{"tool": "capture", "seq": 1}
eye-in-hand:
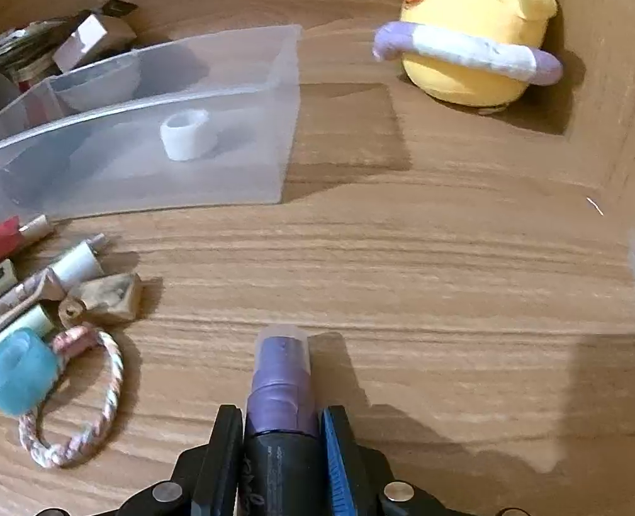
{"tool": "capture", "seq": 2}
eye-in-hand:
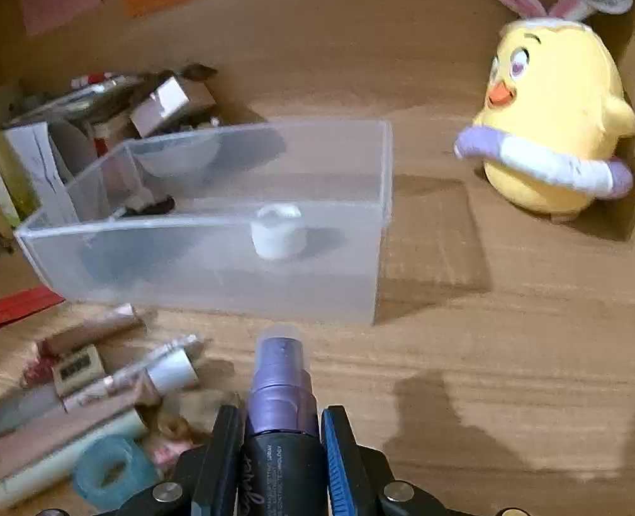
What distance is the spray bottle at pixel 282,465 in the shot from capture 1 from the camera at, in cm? around 9 cm
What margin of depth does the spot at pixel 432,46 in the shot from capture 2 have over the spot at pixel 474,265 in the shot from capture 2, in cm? around 10 cm
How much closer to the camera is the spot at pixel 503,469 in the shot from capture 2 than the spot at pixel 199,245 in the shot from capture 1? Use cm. 5 cm
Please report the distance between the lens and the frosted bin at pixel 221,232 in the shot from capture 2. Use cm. around 20 cm
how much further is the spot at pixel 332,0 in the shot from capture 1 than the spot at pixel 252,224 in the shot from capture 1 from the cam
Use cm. around 15 cm
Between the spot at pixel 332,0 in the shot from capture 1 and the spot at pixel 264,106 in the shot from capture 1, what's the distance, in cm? around 29 cm
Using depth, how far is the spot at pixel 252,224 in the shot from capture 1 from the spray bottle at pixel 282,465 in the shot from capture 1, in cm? around 14 cm
